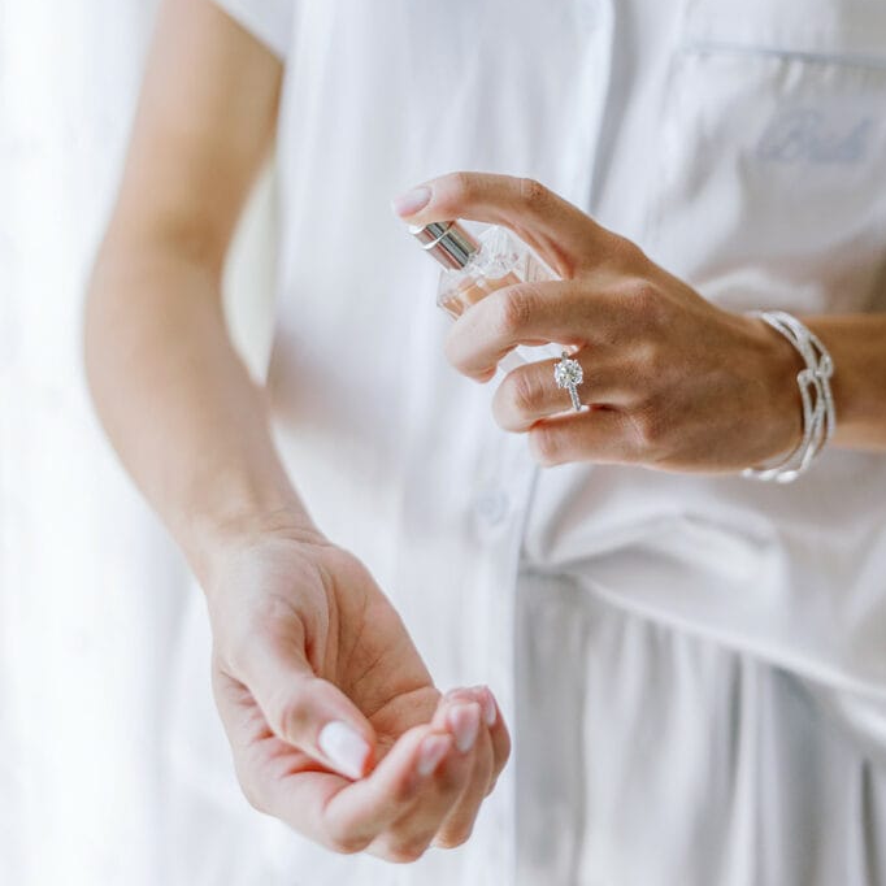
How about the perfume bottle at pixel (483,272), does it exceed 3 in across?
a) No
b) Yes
a

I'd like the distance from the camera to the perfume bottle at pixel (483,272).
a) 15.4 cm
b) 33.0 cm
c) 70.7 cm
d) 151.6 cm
c

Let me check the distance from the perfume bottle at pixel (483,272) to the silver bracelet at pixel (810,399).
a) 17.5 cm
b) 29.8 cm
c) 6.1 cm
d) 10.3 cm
a

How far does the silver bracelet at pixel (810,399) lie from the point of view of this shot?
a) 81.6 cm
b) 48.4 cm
a

